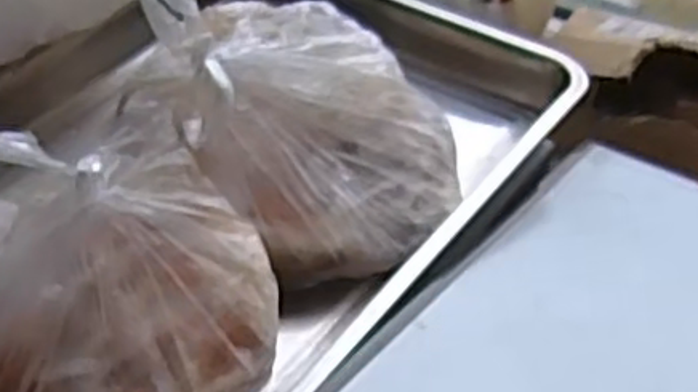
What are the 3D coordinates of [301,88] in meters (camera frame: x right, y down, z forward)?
(-0.033, -0.075, 0.697)

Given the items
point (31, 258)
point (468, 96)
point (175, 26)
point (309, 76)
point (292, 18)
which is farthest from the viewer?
point (468, 96)

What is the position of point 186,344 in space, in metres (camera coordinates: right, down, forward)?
(-0.091, 0.084, 0.551)

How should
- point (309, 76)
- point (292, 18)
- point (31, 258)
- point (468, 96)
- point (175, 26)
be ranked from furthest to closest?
1. point (468, 96)
2. point (292, 18)
3. point (309, 76)
4. point (175, 26)
5. point (31, 258)

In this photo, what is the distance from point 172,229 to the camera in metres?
0.569

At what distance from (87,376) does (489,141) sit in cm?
43.1

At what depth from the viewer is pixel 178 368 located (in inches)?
21.48

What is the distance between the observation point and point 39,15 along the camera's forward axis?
0.748 meters

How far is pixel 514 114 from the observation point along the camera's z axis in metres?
0.859

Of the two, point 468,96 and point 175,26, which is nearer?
point 175,26

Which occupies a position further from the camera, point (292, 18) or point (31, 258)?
point (292, 18)

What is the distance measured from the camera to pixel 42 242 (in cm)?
53.9

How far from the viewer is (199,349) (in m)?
0.554

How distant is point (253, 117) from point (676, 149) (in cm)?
42.1

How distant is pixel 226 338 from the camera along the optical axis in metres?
0.563

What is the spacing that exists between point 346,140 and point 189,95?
0.395 ft

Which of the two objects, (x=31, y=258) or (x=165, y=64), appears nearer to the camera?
(x=31, y=258)

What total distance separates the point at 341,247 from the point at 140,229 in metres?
0.154

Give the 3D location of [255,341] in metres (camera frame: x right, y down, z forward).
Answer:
(-0.054, 0.084, 0.567)

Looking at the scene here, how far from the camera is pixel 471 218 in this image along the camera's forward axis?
67.9 centimetres

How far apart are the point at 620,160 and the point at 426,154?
0.199 m

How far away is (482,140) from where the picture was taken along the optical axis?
0.851 metres

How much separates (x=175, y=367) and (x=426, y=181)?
0.813 ft
